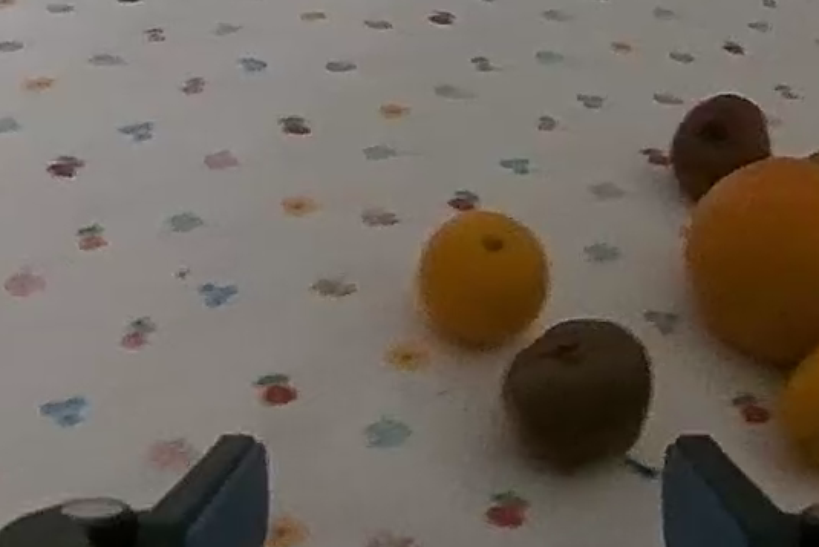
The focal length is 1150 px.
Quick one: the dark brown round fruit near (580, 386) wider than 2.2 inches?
nope
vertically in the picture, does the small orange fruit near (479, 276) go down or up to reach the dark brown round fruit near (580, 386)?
down
